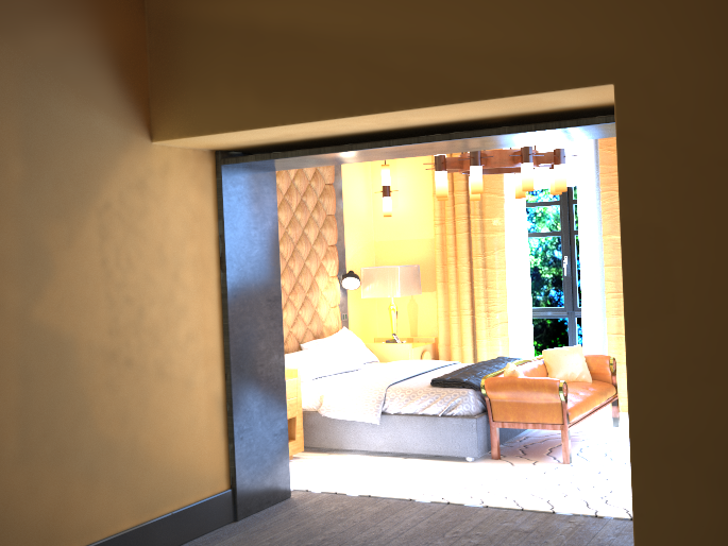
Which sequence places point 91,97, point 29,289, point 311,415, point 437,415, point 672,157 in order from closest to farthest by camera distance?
1. point 672,157
2. point 29,289
3. point 91,97
4. point 437,415
5. point 311,415

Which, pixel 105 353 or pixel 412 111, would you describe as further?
pixel 105 353

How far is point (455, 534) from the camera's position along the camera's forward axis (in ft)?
16.8

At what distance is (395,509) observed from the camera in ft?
18.7

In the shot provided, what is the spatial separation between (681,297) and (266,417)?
2921mm

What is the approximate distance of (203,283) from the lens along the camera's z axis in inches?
214

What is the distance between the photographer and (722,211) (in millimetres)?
3721

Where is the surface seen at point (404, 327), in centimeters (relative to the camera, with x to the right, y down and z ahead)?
(42, 57, 976)

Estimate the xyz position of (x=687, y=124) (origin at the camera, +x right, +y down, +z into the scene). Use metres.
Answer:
(1.30, -0.60, 3.77)

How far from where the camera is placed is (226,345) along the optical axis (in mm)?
5577

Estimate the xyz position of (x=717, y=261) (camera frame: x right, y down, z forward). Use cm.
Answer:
(141, -4, 374)

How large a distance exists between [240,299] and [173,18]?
5.51ft

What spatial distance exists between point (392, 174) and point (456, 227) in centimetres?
100

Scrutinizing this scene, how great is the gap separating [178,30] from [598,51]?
7.40 ft

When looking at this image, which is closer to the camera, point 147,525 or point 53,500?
point 53,500

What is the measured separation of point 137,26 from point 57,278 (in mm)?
1469

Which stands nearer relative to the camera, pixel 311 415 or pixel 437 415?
pixel 437 415

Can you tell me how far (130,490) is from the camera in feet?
15.9

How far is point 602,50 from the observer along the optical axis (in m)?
3.92

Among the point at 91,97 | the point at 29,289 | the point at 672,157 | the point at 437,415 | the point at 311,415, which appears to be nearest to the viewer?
the point at 672,157

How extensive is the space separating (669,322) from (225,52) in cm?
257

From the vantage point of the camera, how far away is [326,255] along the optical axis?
8.88 meters

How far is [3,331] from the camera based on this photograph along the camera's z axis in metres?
4.19
